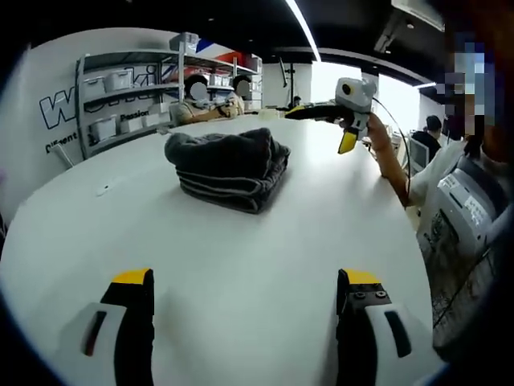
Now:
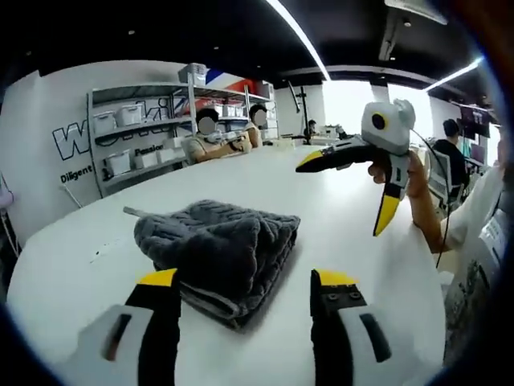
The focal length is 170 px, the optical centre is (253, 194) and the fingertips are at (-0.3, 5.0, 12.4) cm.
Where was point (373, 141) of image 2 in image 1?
[342, 102]
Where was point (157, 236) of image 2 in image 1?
[190, 143]
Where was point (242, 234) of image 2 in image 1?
[261, 135]
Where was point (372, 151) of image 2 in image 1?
[342, 110]
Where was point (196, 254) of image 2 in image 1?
[225, 150]
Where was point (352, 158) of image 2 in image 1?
[327, 114]
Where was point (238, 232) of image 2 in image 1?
[258, 134]
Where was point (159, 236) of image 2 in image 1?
[192, 143]
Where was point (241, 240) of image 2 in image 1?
[261, 138]
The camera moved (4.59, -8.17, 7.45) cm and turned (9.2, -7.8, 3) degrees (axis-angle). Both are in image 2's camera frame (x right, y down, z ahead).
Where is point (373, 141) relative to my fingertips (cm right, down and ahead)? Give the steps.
In image 1: (342, 102)
Lens distortion: too large to triangulate
Estimated depth ≈ 19.5 cm
Right of the camera ≈ 17.7 cm
Down from the camera ≈ -7.8 cm
From the fingertips = (right, down, depth) − fingertips = (17.7, -7.8, 19.5) − (-0.3, 5.0, 12.4) = (18.0, -12.8, 7.1) cm
Between the fingers? no
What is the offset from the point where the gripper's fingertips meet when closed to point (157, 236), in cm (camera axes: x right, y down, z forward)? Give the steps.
In image 1: (190, 143)
Lens distortion: too large to triangulate
Estimated depth ≈ 17.3 cm
Right of the camera ≈ -11.4 cm
Down from the camera ≈ 4.9 cm
From the fingertips = (right, down, depth) − fingertips = (-11.4, 4.9, 17.3) − (-0.3, 5.0, 12.4) = (-11.1, -0.1, 4.9) cm
Between the fingers? no
